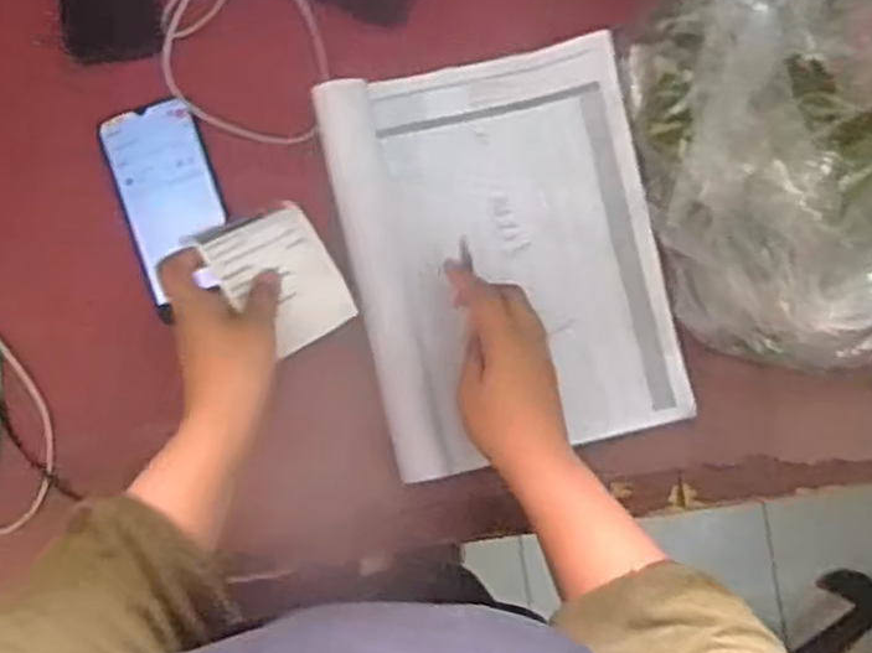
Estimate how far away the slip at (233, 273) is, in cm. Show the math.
Edge pixels: (225, 225), (300, 351)
Physical size across the line of sight ≈ 10.0 cm
Apparent size = √((300 - 225)² + (351 - 225)²) = 147 px
Focal length ≈ 900 px
Distance = focal length × physical size / apparent size = 900 × 10.0 / 147 = 61.2 cm
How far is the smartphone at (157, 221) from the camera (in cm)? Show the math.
Edge pixels: (102, 122), (169, 318)
Physical size across the line of sight ≈ 15.8 cm
Apparent size = √((169 - 102)² + (318 - 122)²) = 207 px
Distance = focal length × physical size / apparent size = 900 × 15.8 / 207 = 68.7 cm
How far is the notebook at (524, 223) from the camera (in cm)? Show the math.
Edge pixels: (490, 59), (579, 444)
Physical size across the line of sight ≈ 29.2 cm
Apparent size = √((579 - 490)² + (444 - 59)²) = 395 px
Distance = focal length × physical size / apparent size = 900 × 29.2 / 395 = 66.5 cm
